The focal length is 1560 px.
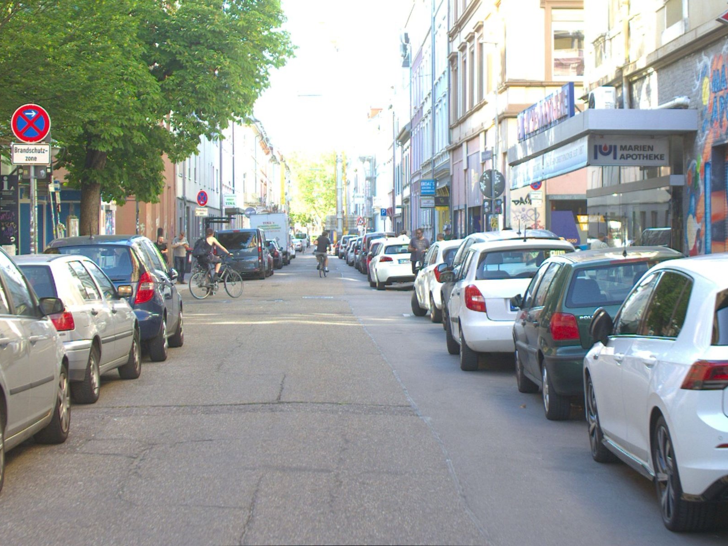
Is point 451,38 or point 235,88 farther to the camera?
point 451,38

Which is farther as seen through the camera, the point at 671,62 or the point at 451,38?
the point at 451,38

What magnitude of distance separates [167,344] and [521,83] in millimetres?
28007

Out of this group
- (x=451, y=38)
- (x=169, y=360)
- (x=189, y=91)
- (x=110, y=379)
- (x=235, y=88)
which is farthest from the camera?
(x=451, y=38)

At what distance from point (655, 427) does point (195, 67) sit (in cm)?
3236

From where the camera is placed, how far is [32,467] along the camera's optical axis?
10.4 meters

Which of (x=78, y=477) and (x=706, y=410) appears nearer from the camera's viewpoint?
(x=706, y=410)

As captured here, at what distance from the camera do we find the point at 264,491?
30.5ft

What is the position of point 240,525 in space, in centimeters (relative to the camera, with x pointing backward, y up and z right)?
(-806, -130, -64)

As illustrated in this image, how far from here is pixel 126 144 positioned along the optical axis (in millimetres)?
38687

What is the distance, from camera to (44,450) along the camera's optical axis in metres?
11.3

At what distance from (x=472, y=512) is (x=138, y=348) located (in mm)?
8211

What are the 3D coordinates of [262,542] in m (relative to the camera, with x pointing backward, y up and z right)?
(-7.72, -1.33, -0.50)

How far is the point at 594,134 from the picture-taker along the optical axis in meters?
24.8

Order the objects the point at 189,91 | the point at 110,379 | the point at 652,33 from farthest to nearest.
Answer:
the point at 189,91 > the point at 652,33 > the point at 110,379

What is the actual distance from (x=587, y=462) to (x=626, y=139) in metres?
13.8

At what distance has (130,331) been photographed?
15663mm

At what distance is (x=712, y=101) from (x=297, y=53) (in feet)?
74.4

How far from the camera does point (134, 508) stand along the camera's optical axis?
8681 millimetres

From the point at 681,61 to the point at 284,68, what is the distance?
62.6ft

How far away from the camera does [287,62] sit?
4189cm

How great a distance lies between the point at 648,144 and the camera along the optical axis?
24.1 metres

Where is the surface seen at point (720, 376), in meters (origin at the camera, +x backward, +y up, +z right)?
(-7.80, -0.51, 1.77)
